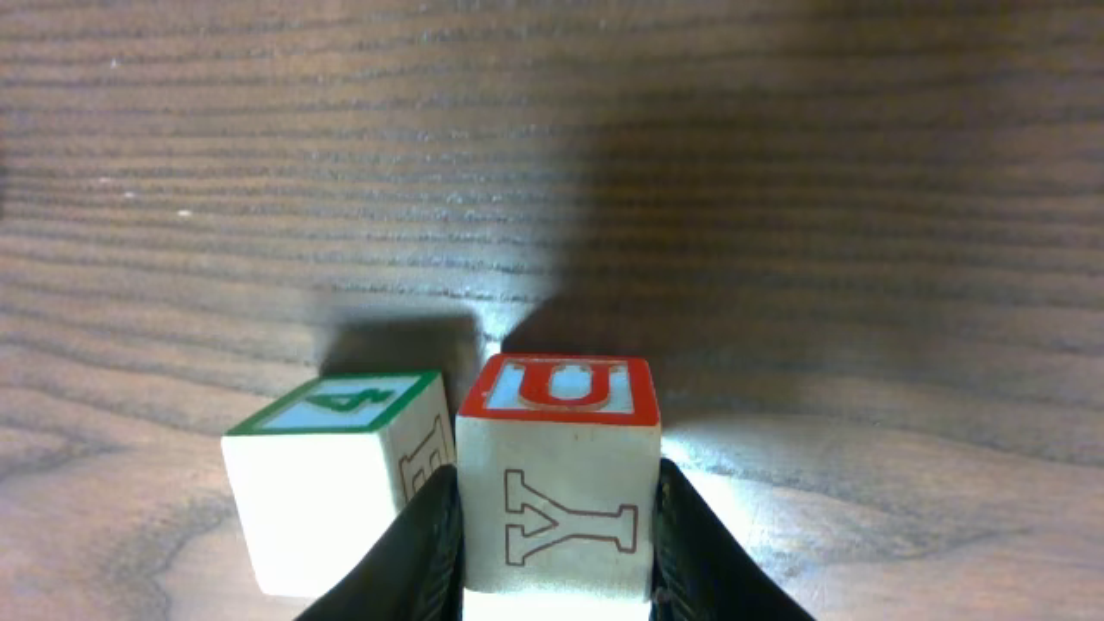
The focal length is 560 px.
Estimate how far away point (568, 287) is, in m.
0.11
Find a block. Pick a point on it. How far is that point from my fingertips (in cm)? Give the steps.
Where the fingertips would meet: at (545, 513), depth ≈ 9.5 cm
Block: at (558, 421), depth ≈ 8.3 cm
Ahead = object depth - fingertip depth = 8.3 - 9.5 = -1.2 cm
Right of the fingertips ≈ 0.2 cm
Down from the fingertips ≈ -1.8 cm
Distance = √(ahead² + right² + down²) = √((-1.2)² + 0.2² + (-1.8)²) = 2.2 cm
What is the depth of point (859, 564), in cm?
10.8
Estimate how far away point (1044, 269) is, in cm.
9.0
